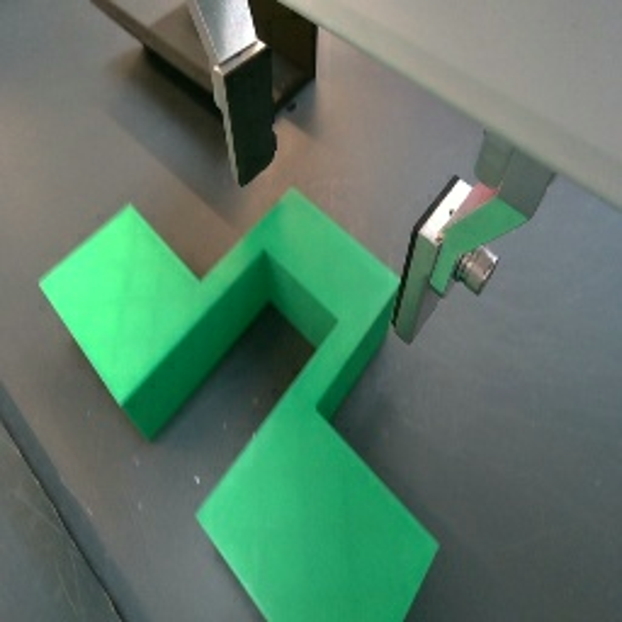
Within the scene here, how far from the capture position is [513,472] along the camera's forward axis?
151 millimetres

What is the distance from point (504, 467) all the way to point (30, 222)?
0.25 meters

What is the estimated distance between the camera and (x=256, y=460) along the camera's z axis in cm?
12.4

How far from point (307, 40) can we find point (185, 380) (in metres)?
0.18

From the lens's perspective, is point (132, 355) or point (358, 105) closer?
point (132, 355)

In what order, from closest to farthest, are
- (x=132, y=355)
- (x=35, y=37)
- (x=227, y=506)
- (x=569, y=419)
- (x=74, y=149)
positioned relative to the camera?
(x=227, y=506)
(x=132, y=355)
(x=569, y=419)
(x=74, y=149)
(x=35, y=37)

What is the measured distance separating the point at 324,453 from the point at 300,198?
3.48 inches

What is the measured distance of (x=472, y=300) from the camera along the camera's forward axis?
18.5 cm

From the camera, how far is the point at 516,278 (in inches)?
7.52

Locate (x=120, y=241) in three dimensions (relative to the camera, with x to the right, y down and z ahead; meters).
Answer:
(-0.079, -0.022, 0.162)

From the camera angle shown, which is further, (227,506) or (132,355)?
(132,355)

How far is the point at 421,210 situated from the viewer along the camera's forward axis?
0.691ft

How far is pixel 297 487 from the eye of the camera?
120 mm

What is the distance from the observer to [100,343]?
0.14 metres

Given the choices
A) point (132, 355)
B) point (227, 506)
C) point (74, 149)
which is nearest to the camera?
point (227, 506)

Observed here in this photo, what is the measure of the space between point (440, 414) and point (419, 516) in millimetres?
34

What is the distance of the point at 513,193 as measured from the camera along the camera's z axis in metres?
0.09

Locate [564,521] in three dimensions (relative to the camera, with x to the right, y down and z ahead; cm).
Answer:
(9.9, 6.0, 14.3)

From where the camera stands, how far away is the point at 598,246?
0.20m

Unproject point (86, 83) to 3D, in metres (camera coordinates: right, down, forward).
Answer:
(-0.152, -0.118, 0.261)

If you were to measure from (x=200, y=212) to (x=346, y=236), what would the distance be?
0.297ft

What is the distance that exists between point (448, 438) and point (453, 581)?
40mm

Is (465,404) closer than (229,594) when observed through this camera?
No
